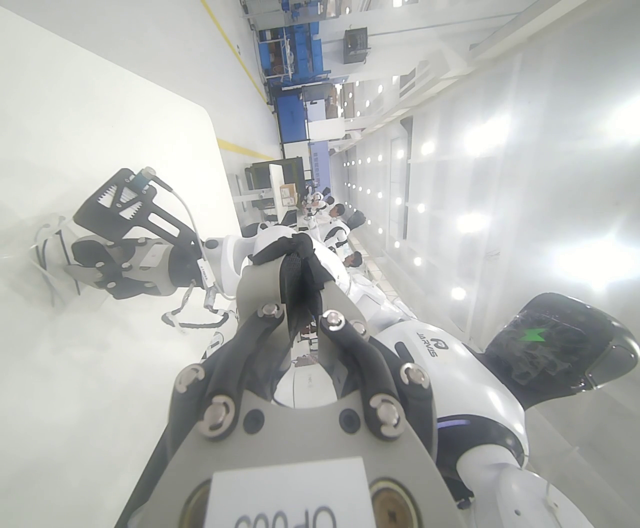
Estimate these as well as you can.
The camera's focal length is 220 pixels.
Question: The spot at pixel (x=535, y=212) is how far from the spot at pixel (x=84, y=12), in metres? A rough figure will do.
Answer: It's about 5.33 metres.

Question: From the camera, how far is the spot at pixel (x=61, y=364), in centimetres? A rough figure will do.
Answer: Somewhere near 26 centimetres.

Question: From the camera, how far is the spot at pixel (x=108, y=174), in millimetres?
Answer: Around 353 millimetres.

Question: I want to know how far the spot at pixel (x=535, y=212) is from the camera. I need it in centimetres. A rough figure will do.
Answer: Close to 355 centimetres.

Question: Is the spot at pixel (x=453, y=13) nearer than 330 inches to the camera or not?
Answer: yes

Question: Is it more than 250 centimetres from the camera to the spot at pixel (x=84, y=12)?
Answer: no

